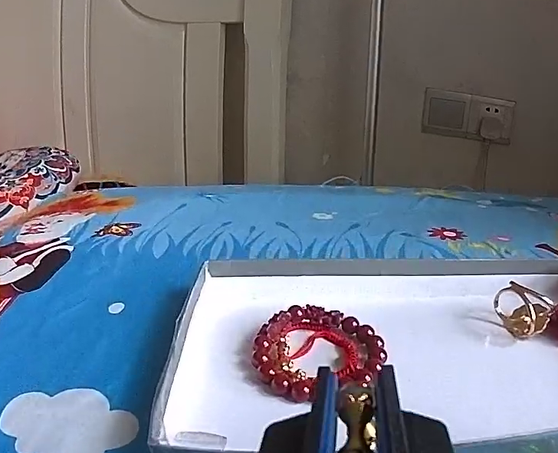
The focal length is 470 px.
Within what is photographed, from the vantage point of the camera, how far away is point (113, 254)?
16.05 inches

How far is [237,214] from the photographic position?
0.49 meters

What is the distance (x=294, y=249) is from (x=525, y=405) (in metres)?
0.24

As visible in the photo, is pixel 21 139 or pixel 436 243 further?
pixel 21 139

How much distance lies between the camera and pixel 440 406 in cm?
23.2

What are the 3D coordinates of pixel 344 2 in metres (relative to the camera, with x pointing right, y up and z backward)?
(0.109, 0.422, -0.814)

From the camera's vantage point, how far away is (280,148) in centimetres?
89.4

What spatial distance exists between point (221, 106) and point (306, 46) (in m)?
0.20

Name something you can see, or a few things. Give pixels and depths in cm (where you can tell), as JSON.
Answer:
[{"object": "red bead bracelet", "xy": [318, 350]}, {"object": "gold ring", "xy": [520, 310]}, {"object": "grey tray", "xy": [499, 401], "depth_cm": 23.0}]

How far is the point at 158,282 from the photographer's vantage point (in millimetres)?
367

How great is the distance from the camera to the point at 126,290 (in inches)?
13.95

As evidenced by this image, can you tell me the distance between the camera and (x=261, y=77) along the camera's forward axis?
0.83 meters

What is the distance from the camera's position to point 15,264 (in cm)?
38.8

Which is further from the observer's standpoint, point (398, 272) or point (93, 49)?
point (93, 49)

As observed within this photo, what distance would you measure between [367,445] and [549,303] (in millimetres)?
217

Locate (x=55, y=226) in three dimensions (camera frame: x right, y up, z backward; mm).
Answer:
(-236, 4, -458)

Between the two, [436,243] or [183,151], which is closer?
[436,243]

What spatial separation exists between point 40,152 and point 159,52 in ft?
0.99
